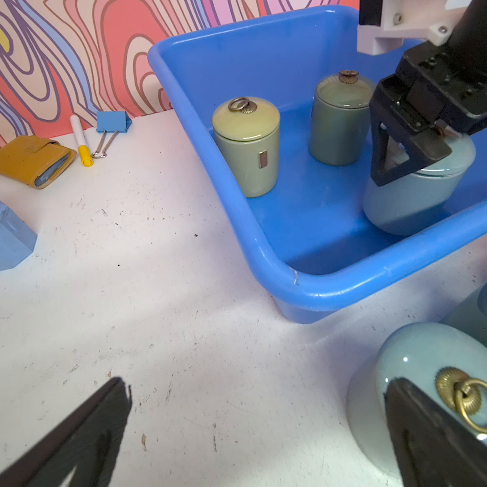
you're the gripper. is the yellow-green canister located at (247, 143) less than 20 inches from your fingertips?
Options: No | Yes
Yes
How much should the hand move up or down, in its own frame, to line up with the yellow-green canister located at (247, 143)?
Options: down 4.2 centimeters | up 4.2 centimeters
up 4.2 centimeters
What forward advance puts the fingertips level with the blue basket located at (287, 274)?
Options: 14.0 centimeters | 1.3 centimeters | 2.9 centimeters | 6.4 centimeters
6.4 centimeters
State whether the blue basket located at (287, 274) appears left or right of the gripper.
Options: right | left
right
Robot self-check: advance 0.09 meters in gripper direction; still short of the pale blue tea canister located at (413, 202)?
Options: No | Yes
Yes
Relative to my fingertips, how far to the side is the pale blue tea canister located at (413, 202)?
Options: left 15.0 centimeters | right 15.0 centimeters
right 15.0 centimeters
